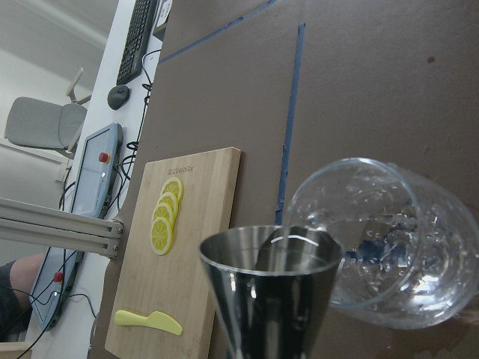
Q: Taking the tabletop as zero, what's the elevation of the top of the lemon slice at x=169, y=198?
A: approx. 2.5cm
